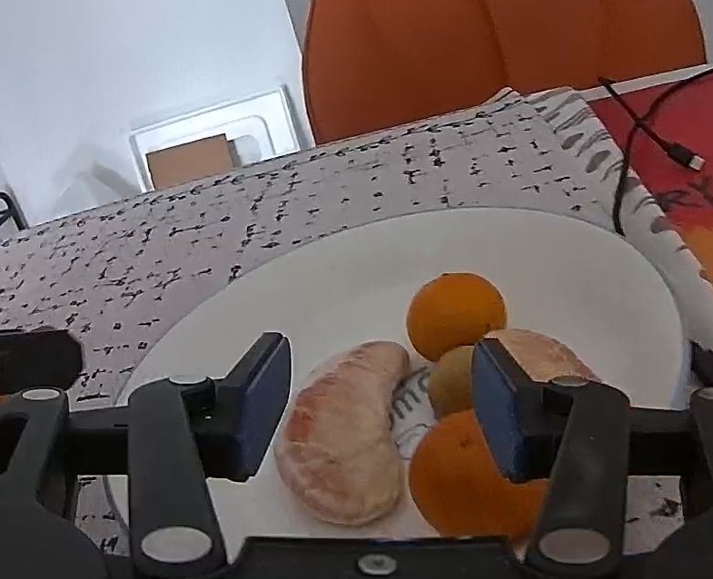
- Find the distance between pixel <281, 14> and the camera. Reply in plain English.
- The z-distance from the camera to pixel <281, 14> is 163.0cm.
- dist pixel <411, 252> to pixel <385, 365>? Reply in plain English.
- Between pixel <411, 252> and pixel <385, 365>, the distance is 6.6cm.
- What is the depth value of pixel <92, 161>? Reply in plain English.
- Seen from the camera, pixel <92, 161> lies at a depth of 185.0cm.
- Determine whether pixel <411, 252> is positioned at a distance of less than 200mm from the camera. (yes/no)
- no
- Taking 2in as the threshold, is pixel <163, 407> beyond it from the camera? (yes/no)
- yes
